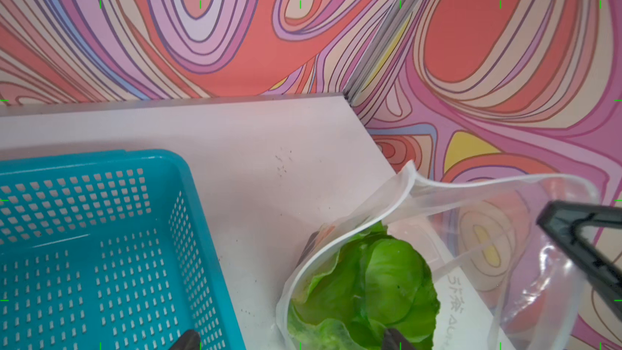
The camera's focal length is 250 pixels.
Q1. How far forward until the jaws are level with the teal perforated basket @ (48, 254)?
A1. 18.6cm

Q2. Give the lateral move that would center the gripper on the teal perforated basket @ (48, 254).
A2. left by 29.3cm

